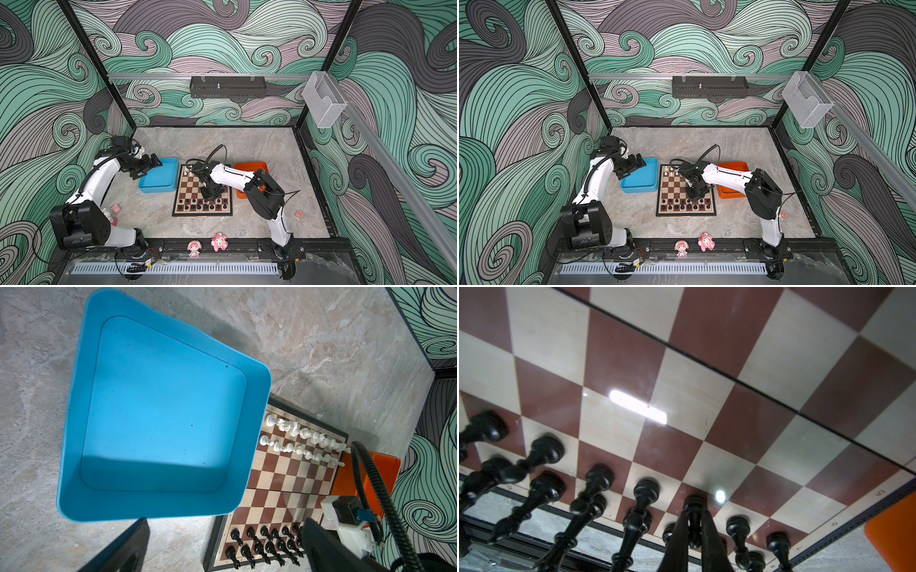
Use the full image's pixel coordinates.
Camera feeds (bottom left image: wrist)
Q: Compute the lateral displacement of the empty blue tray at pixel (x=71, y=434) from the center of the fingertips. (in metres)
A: 0.125 m left
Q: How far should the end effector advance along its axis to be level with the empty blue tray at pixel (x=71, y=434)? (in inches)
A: 2.3 in
